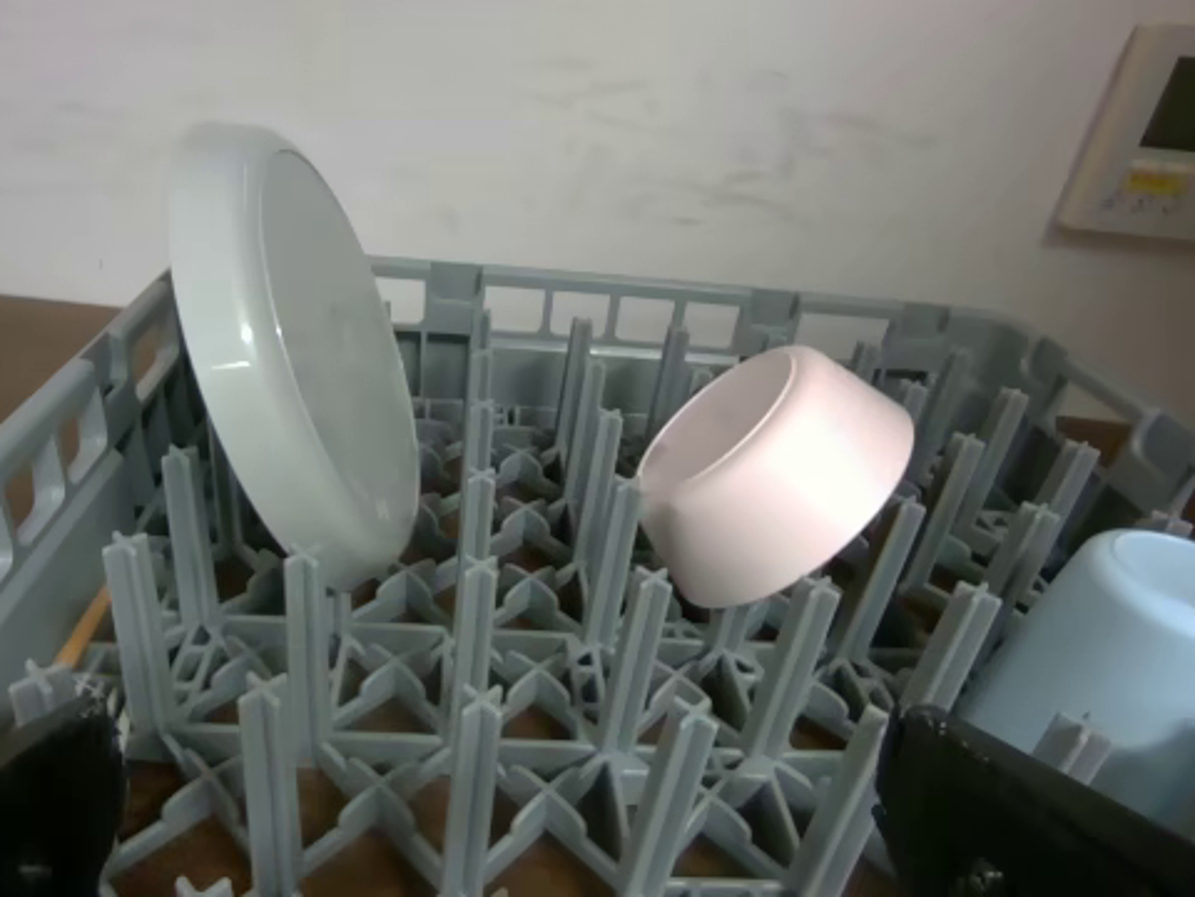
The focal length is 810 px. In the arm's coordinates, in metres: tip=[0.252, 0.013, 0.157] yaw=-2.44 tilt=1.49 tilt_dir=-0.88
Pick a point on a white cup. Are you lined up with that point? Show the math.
White cup: pixel (1153, 649)
Where the gripper would land, going straight down: below the picture
Gap right in the picture ~ 0.193 m
Gap up in the picture ~ 0.108 m
Picture right, in the arm's axes = (cos(yaw), sin(yaw)) = (cos(-2.44), sin(-2.44)) = (-0.764, -0.645)
Picture up, in the arm's axes = (-sin(yaw), cos(yaw)) = (0.645, -0.764)
Move = gap right * picture right + gap up * picture up = 0.193 * (-0.764, -0.645) + 0.108 * (0.645, -0.764) = (-0.078, -0.207) m
Goal = tip + move = (0.252, 0.013) + (-0.078, -0.207) = (0.174, -0.194) m
Length of the move = sqrt((-0.078)**2 + (-0.207)**2) = 0.221 m
Lined up (within 0.02 m)? 0.221 >= 0.02, so no
